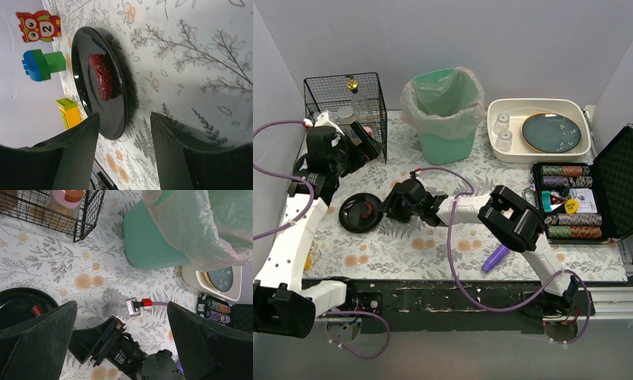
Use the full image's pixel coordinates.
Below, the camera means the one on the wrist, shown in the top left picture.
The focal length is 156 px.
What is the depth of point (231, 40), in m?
0.08
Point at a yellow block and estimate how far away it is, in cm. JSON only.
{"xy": [71, 113], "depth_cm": 37.1}
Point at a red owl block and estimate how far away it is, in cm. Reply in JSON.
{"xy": [38, 26], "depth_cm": 28.4}
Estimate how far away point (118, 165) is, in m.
0.27
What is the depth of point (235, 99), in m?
0.09
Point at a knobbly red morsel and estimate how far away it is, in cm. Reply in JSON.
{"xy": [103, 77], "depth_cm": 17.6}
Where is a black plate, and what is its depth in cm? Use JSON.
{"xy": [87, 43], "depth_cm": 19.6}
